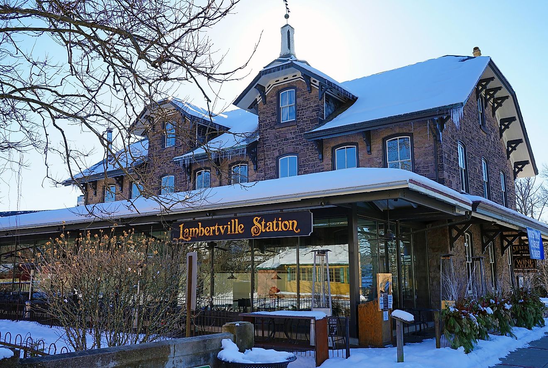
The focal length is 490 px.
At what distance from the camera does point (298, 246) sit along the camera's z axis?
12.4 m

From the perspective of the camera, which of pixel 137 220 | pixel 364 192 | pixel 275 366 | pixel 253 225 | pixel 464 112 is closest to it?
pixel 275 366

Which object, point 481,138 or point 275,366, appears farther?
point 481,138

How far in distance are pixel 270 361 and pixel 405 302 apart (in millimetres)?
9063

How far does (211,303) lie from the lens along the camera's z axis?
13672mm

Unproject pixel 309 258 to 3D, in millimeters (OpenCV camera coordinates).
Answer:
(894, 1861, 12102)

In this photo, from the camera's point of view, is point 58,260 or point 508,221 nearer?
point 58,260

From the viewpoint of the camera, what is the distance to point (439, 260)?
14461 mm

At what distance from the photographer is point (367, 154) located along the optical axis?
15.6 meters

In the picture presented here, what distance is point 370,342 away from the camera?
10.2m

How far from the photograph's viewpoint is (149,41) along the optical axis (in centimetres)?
580

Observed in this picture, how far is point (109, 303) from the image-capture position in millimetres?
8695

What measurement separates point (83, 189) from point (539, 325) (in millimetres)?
13540

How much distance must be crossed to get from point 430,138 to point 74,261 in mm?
10288

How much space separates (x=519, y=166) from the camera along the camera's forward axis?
23688mm

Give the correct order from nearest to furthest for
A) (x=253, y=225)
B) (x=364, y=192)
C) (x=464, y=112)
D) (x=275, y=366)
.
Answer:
(x=275, y=366)
(x=364, y=192)
(x=253, y=225)
(x=464, y=112)

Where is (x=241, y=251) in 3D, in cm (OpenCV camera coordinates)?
(-88, 185, 1329)

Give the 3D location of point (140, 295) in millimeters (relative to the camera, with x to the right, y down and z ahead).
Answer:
(-2553, 2121, 9266)

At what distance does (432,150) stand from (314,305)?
6.08 meters

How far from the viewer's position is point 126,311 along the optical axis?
890 centimetres

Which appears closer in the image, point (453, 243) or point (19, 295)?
point (453, 243)

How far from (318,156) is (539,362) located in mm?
9183

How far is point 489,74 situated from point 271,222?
37.6ft
